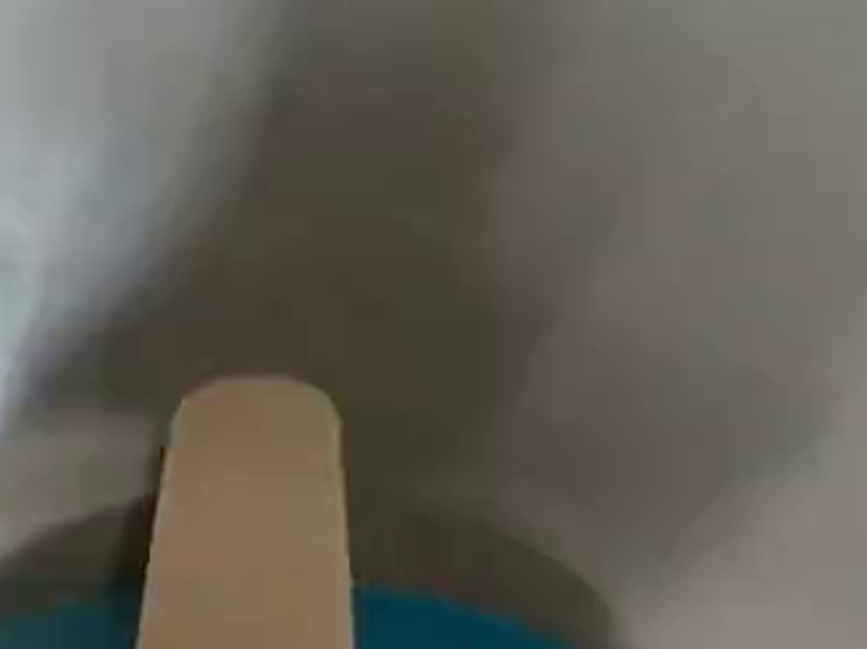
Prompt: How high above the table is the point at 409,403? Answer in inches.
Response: 0.0 in

